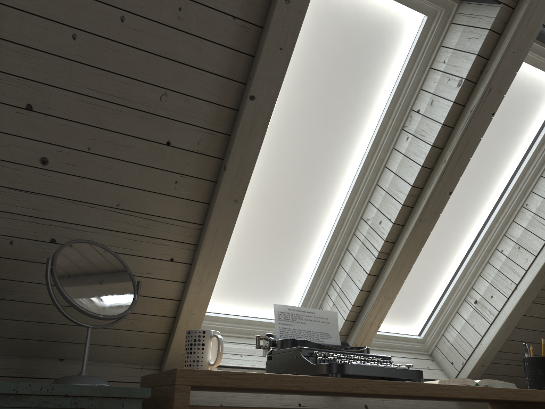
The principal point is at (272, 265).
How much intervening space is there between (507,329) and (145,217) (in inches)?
55.2

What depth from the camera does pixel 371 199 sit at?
1.53 m

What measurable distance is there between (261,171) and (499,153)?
2.94ft

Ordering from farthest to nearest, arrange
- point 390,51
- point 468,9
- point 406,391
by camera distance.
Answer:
point 390,51, point 468,9, point 406,391

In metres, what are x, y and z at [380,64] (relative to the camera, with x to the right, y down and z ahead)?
(0.32, -0.60, 1.41)

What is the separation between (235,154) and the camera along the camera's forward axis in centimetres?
112

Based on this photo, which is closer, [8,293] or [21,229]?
[21,229]

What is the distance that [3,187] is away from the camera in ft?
3.44

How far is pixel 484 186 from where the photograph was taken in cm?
177

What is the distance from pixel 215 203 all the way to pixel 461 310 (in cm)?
125

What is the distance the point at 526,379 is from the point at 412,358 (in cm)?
51

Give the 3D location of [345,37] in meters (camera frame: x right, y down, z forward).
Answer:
(0.21, -0.65, 1.34)

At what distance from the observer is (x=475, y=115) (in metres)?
1.25

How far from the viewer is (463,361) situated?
1886 millimetres

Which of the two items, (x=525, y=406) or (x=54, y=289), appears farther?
(x=525, y=406)

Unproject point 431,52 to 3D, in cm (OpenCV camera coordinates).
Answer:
(46, -61, 135)

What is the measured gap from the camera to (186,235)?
1238mm

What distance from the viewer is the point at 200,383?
0.94m

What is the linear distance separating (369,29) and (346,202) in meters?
0.52

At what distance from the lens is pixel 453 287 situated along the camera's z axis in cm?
192

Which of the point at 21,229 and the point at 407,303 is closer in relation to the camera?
the point at 21,229

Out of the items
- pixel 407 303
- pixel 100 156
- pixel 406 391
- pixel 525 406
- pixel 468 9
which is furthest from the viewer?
pixel 407 303

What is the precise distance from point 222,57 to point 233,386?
0.71 metres
